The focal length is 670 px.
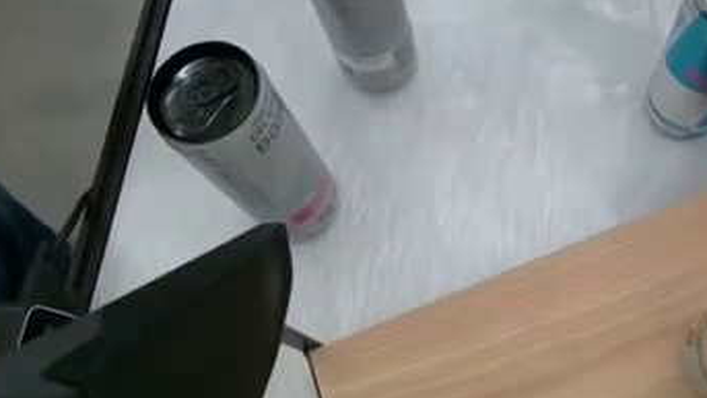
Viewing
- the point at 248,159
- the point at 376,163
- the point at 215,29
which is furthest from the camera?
the point at 215,29

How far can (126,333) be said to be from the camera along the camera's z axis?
0.247 feet

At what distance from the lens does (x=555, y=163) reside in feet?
1.409

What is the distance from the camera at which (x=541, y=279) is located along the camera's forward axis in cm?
36.3

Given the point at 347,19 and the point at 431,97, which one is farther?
the point at 431,97

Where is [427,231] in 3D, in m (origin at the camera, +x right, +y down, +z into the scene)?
(0.049, 0.021, 0.433)

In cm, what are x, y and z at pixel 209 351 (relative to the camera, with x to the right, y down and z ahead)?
(-1.7, 1.8, 8.7)

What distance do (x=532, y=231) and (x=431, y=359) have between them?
11.1cm

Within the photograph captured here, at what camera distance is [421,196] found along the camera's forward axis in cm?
44.2

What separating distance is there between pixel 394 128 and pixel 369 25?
0.084 metres

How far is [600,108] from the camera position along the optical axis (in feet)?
1.431

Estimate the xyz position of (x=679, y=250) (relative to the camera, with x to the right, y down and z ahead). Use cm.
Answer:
(18.0, 2.9, 35.0)

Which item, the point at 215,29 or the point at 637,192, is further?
the point at 215,29

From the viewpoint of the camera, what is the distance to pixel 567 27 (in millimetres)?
462

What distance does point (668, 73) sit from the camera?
36.9 cm

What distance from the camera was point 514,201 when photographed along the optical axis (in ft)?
1.402

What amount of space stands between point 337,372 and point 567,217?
17.1 centimetres

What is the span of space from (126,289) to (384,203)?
0.173 meters

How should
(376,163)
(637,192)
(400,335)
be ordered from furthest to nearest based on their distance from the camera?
(376,163), (637,192), (400,335)

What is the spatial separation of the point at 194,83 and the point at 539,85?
0.782ft

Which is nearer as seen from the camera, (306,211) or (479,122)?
(306,211)

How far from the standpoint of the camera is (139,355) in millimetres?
74

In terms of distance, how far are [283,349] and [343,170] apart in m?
0.121
